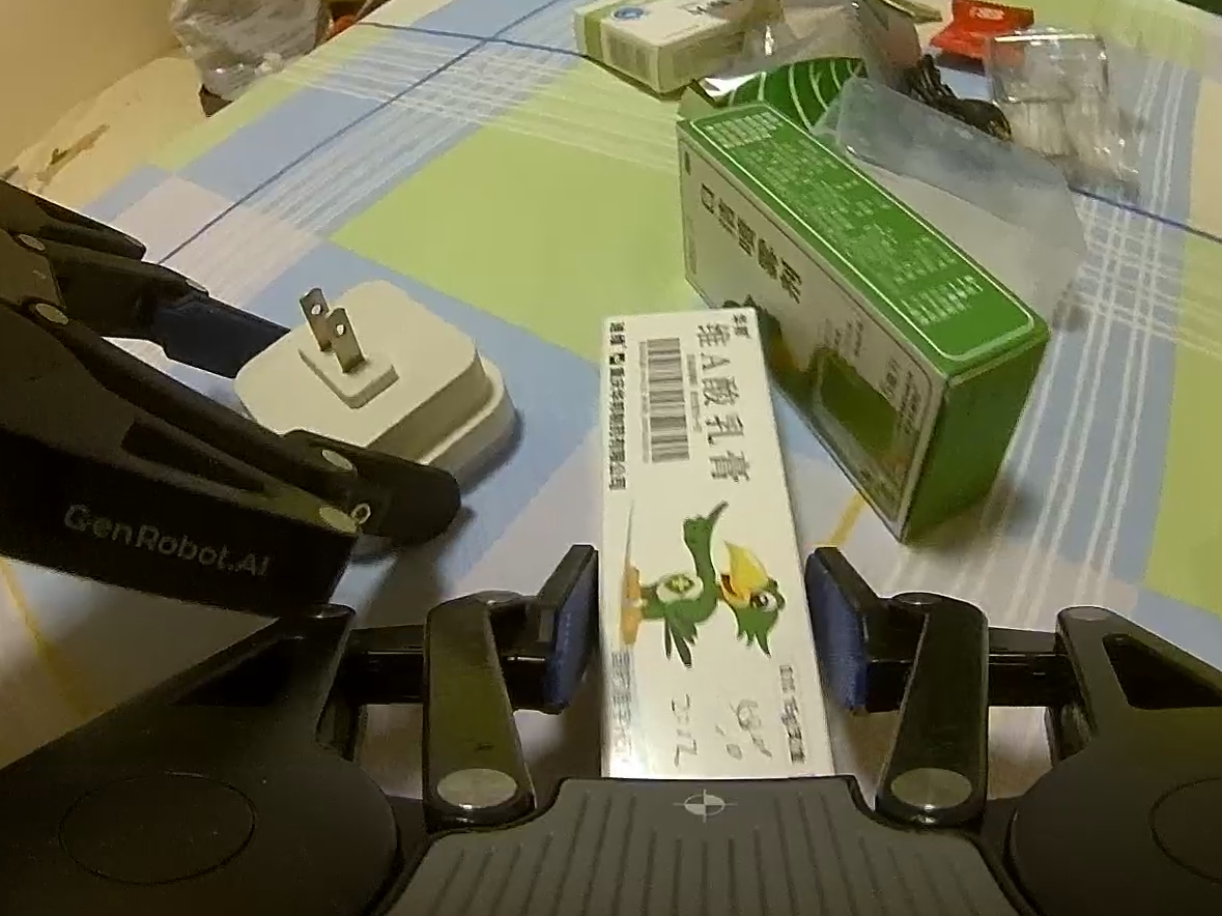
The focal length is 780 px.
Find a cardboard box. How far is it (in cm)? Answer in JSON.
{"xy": [713, 675], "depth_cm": 12.9}
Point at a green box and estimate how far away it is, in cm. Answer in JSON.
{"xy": [903, 351], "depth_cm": 14.9}
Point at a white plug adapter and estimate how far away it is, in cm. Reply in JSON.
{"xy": [373, 370], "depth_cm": 17.5}
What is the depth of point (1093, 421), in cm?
20.0
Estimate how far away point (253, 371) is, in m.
0.18
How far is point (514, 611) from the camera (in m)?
0.10
